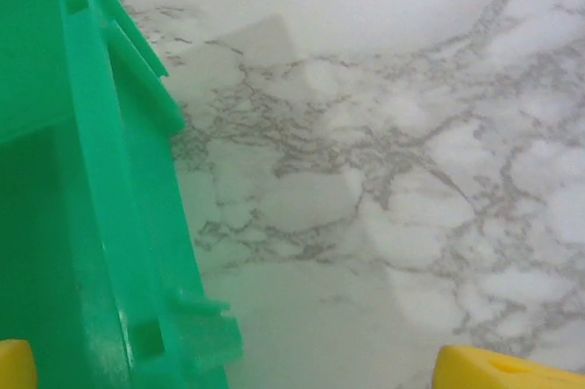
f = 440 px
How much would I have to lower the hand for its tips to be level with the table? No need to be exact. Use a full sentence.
To bring its tips level with the table, the hand must descend 7 cm.
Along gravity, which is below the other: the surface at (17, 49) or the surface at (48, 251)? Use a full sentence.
The one that's lower is the surface at (48, 251).
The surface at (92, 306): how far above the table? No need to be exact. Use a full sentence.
The surface at (92, 306) is 0 cm above the table.
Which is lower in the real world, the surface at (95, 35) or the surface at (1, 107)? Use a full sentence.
Of the surface at (95, 35) and the surface at (1, 107), the surface at (1, 107) is lower.
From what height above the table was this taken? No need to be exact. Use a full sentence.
The camera is 16 cm above the table.
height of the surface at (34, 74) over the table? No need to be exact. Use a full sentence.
Measured up from the table, the surface at (34, 74) is at 3 cm.
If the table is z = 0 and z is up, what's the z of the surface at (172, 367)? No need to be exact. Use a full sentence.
The surface at (172, 367) is 8 cm above the table.
